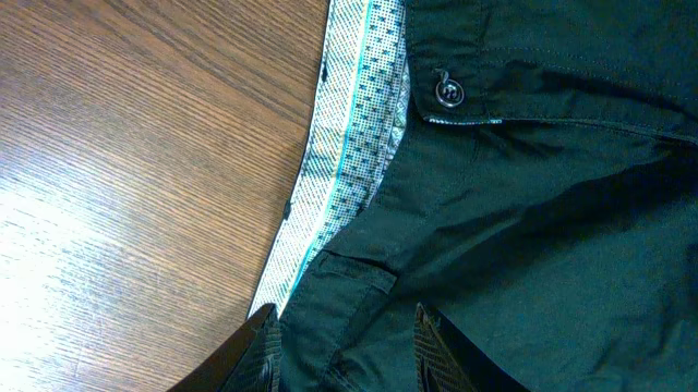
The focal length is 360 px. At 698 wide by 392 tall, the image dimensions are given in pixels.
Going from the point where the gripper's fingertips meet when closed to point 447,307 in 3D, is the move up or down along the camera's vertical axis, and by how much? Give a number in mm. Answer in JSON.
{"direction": "down", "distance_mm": 36}

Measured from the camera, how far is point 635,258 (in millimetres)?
232

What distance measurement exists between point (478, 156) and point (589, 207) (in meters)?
0.086

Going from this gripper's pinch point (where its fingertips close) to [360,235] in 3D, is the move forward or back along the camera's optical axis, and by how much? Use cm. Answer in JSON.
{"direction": "forward", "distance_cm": 11.6}

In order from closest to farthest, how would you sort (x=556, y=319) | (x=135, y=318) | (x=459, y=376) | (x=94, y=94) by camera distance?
1. (x=459, y=376)
2. (x=94, y=94)
3. (x=135, y=318)
4. (x=556, y=319)

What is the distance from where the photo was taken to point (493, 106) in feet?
0.663

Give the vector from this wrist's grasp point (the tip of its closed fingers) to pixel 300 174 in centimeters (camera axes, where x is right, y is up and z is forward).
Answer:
(-2.7, 4.6, 10.3)

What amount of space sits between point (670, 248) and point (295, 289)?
24.9 centimetres

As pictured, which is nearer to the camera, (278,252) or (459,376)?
(459,376)

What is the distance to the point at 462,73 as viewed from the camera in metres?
0.197

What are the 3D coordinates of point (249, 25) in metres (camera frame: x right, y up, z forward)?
(-0.052, 0.088, 0.180)

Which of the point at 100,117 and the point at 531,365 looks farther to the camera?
the point at 531,365

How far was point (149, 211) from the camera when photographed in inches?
7.70

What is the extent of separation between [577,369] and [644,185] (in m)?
0.135

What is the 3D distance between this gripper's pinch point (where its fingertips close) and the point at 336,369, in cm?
15.3

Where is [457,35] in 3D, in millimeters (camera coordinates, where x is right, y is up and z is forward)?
(58, 89, 193)

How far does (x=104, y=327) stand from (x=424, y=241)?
0.650 ft

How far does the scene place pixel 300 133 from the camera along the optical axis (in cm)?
19.5

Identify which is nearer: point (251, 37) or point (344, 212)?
point (251, 37)

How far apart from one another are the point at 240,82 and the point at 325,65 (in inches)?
1.79

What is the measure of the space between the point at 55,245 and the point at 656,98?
0.357 m

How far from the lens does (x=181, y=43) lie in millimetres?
178

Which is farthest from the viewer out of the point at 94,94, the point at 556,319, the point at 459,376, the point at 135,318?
the point at 556,319

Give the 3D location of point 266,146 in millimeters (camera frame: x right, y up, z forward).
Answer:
(-46, 28, 194)

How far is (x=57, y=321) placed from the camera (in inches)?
8.01

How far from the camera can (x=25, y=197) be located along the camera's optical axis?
18.7 cm

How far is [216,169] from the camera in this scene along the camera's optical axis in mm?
194
